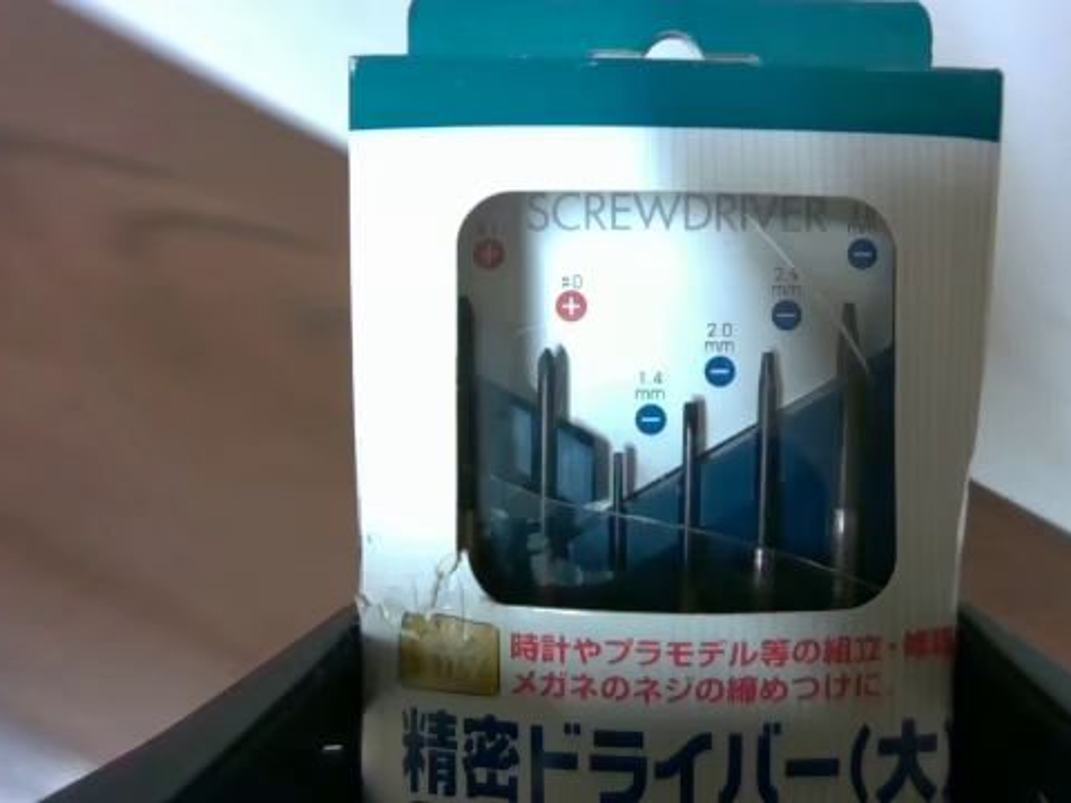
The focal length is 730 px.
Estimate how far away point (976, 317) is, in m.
0.082
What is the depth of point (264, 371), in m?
0.374
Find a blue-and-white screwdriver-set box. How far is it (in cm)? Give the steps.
Pixel: (674, 186)
Opposite edges: (355, 401), (978, 401)
Size in pixels = 978 - 355 = 623 px
Actual size ≈ 7.2 cm
Depth = focal length · actual size / size in pixels = 730 · 7.2 / 623 = 8.4 cm
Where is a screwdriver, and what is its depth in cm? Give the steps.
Pixel: (846, 360)
Opposite edges: (843, 607), (854, 306)
Size in pixels = √((854 - 843)² + (607 - 306)²) = 301 px
Actual size ≈ 3.5 cm
Depth = focal length · actual size / size in pixels = 730 · 3.5 / 301 = 8.5 cm
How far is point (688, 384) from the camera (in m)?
0.089
